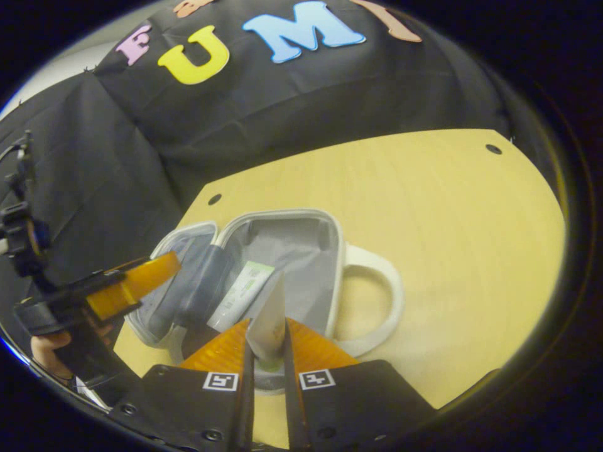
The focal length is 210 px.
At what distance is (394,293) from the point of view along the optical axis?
0.212 m

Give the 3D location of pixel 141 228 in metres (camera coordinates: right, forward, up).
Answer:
(-0.721, 0.696, -0.009)

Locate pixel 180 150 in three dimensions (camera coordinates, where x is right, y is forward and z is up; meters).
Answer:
(-0.520, 0.715, 0.391)

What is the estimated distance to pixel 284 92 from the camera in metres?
0.518

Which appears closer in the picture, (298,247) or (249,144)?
(298,247)

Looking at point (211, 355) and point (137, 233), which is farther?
point (137, 233)

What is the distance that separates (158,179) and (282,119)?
65.4cm

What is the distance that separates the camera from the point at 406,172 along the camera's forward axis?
38.6 cm

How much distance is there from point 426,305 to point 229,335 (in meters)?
0.234

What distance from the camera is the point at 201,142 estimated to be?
0.685m

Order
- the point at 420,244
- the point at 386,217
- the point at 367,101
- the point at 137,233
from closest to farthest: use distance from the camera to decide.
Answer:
1. the point at 420,244
2. the point at 386,217
3. the point at 367,101
4. the point at 137,233

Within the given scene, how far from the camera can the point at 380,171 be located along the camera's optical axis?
421 millimetres

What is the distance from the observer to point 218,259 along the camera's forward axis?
0.287 m

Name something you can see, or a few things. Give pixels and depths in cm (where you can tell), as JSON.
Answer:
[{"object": "suitcase", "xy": [303, 251], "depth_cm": 30.5}, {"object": "worktop", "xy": [460, 220]}, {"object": "pale tube", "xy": [268, 320]}]

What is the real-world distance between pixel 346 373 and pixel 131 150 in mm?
1060

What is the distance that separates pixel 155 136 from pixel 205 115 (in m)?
0.309

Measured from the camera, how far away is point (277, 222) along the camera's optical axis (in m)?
0.316

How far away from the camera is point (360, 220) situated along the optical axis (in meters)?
0.343
